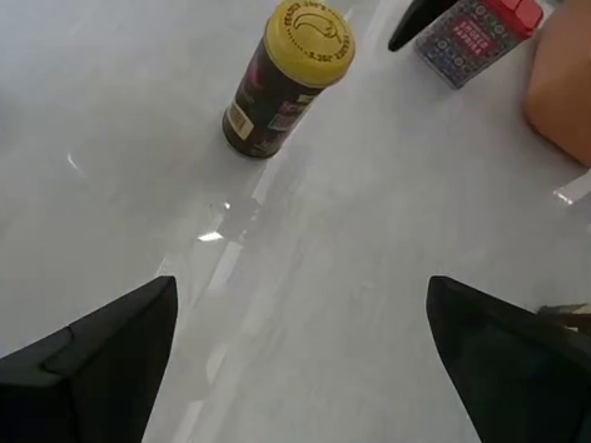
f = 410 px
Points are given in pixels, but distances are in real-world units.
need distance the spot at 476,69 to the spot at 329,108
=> Going straight from the spot at 476,69 to the spot at 329,108 covers 157 millimetres.
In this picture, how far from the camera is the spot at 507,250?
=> Seen from the camera, the spot at 507,250 lies at a depth of 379 millimetres.
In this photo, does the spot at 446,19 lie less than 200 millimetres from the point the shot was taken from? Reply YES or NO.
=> NO.
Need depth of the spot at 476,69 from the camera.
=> The spot at 476,69 lies at roughly 392 millimetres from the camera.
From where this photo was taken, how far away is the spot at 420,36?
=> The spot at 420,36 is at a depth of 403 millimetres.
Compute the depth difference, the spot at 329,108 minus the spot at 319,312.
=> Taking the spot at 319,312 as the reference, the spot at 329,108 is farther away by 55 millimetres.
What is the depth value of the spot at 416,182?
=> Looking through the camera, the spot at 416,182 is about 357 millimetres away.
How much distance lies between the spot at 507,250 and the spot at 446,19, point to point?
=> Straight-line distance, the spot at 507,250 to the spot at 446,19: 217 millimetres.
